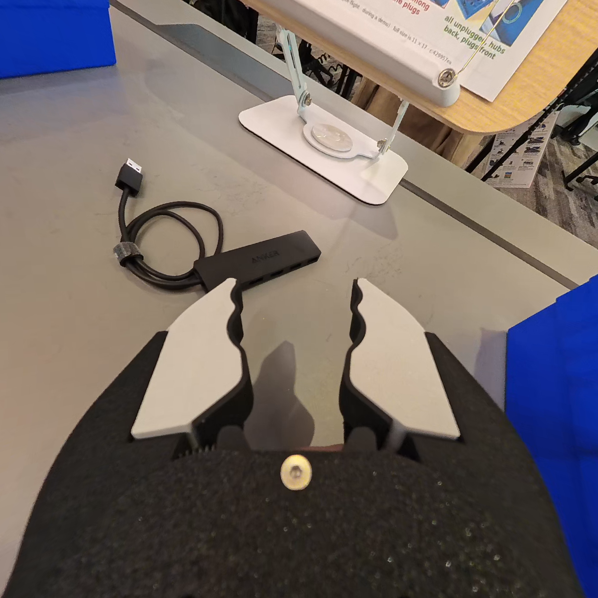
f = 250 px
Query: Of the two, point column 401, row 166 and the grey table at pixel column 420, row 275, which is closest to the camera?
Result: The grey table at pixel column 420, row 275
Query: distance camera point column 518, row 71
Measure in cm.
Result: Approximately 19.1 cm
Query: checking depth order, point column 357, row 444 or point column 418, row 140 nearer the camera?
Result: Point column 357, row 444
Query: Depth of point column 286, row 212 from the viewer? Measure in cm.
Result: Approximately 26.2 cm
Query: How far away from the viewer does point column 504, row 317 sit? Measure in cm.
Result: Approximately 27.1 cm
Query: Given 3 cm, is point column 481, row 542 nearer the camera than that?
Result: No
